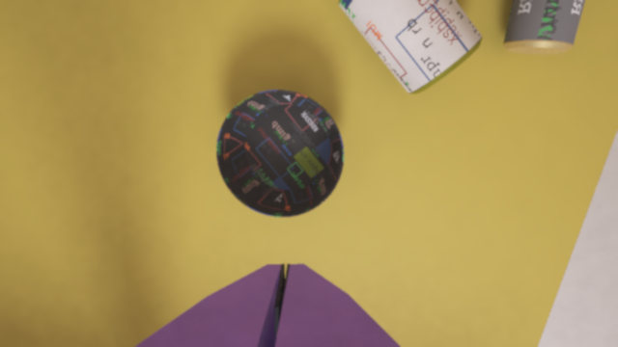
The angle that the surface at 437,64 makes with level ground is 16°.
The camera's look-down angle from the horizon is 75°.
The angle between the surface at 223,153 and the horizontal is 83°.
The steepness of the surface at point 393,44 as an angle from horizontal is 46°.
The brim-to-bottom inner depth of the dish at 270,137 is 5 centimeters.
